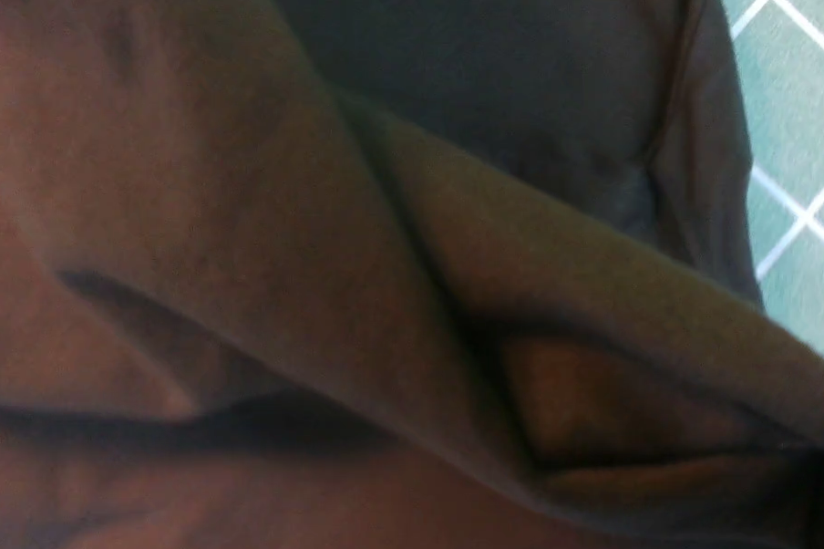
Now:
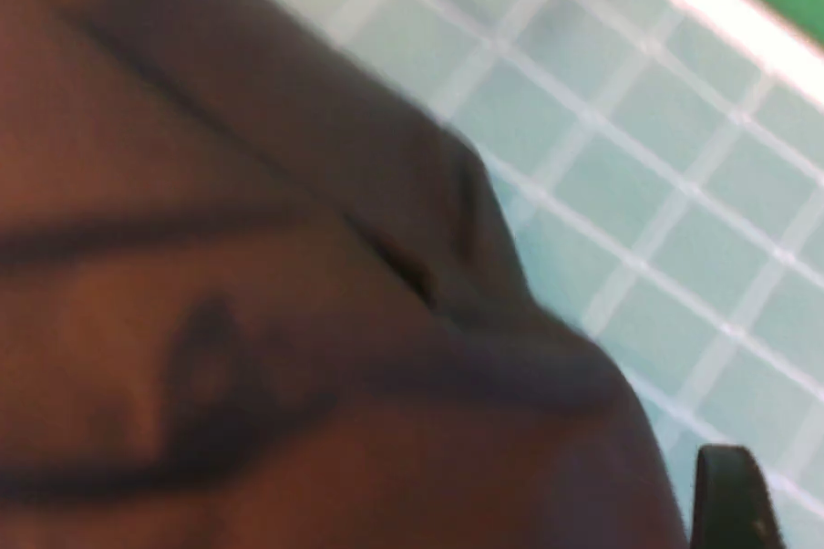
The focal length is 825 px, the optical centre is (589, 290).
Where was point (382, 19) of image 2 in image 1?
out of view
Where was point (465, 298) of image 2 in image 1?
[669, 121]
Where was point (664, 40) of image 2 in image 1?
out of view
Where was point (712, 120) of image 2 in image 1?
out of view
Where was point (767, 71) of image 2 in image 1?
out of view
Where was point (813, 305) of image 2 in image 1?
out of view
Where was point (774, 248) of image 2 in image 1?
out of view
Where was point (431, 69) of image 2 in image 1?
out of view
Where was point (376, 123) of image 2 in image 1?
out of view
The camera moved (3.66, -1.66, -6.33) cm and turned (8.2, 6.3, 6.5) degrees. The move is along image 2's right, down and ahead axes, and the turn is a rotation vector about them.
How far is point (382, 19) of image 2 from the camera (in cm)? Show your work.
Match in image 1: out of view, so can't triangulate
Estimated depth ≈ 31.1 cm
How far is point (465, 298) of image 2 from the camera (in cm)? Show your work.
Match in image 1: (669, 121)
Lens distortion: small
With the camera's turn undone = (669, 121) rotated by (-8.2, -6.3, -6.5) degrees = (565, 239)
Disparity in x = 565 − 465 = 100 px
Pixels from centre = 565 − 589 = -24 px
Depth = (focal length × move right − pixels from centre × move ahead) ÷ disparity = (825 × 3.66 − (-24) × (-6.33)) ÷ 100 = (3019.5 − 151.92) ÷ 100 = 2867.58 ÷ 100 = 28.7 cm
